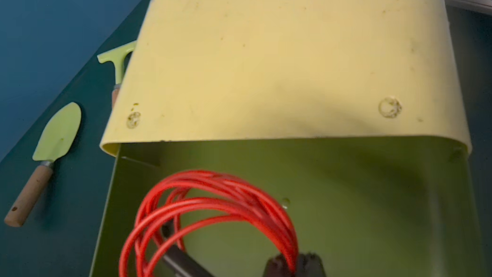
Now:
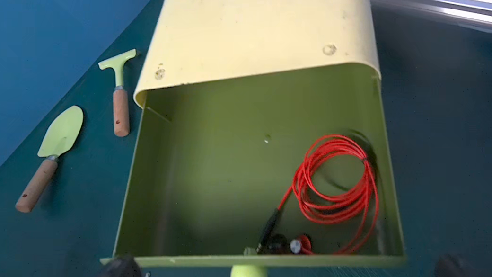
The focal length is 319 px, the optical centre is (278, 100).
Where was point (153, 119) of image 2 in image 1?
[131, 167]
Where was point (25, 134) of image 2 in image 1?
[25, 127]
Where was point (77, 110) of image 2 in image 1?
[75, 107]
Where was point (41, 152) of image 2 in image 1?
[36, 155]
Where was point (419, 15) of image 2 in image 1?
[486, 15]
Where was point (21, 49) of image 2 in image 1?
[12, 39]
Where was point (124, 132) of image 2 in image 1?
hidden
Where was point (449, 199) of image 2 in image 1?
out of view
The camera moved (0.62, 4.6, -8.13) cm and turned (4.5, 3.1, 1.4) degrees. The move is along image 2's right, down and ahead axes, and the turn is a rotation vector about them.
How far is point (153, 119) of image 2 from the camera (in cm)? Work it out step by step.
In image 1: (131, 167)
Lens distortion: small
Corrected for the turn = (131, 167) rotated by (-4.5, -3.1, -1.4) degrees = (108, 200)
Parallax in y = 200 − 119 = 81 px
Pixels from centre = 200 − 100 = 100 px
Depth = (focal length × move down − pixels from centre × move ahead) ÷ parallax = (319 × 4.6 − 100 × (-8.13)) ÷ 81 = (1467.4 − (-813)) ÷ 81 = 2280.4 ÷ 81 = 28.2 cm
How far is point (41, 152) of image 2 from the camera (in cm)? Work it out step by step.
In image 1: (36, 155)
Lens distortion: small
Corrected for the turn = (36, 155) rotated by (-4.5, -3.1, -1.4) degrees = (5, 191)
Parallax in y = 191 − 152 = 39 px
Pixels from centre = 191 − 100 = 91 px
Depth = (focal length × move down − pixels from centre × move ahead) ÷ parallax = (319 × 4.6 − 91 × (-8.13)) ÷ 39 = (1467.4 − (-739.83)) ÷ 39 = 2207.23 ÷ 39 = 56.6 cm
